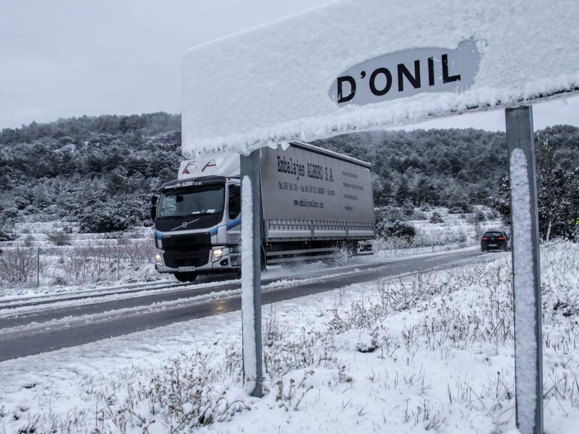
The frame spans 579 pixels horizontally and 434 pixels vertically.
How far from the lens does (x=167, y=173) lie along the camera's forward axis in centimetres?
5419

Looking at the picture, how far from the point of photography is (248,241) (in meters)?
3.39

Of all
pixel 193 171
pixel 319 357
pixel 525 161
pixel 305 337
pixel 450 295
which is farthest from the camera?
pixel 193 171

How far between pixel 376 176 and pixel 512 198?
6464 cm

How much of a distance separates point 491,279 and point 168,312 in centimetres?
561

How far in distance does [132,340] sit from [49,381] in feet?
5.54

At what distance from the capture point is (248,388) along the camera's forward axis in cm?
335

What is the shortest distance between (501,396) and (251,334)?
1.70 meters

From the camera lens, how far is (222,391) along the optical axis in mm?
3304

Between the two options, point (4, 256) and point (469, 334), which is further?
point (4, 256)

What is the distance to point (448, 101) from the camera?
258 centimetres

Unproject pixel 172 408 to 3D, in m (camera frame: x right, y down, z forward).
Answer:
(-0.76, 1.25, 3.08)

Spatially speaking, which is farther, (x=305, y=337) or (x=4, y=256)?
(x=4, y=256)

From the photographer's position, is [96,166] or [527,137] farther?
[96,166]

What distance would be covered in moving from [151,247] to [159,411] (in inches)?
757

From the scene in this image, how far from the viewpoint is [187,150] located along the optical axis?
148 inches

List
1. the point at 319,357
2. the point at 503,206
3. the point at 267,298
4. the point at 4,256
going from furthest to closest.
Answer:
the point at 503,206 > the point at 4,256 > the point at 267,298 > the point at 319,357

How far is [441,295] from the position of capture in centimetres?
699

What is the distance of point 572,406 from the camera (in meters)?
2.83

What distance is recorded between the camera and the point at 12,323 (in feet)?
25.6

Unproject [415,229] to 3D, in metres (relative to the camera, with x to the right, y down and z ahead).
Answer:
(10.33, 1.05, 38.57)

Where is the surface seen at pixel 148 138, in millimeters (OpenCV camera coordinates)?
(-22397, -12522, 75599)

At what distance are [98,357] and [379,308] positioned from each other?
3.60 metres
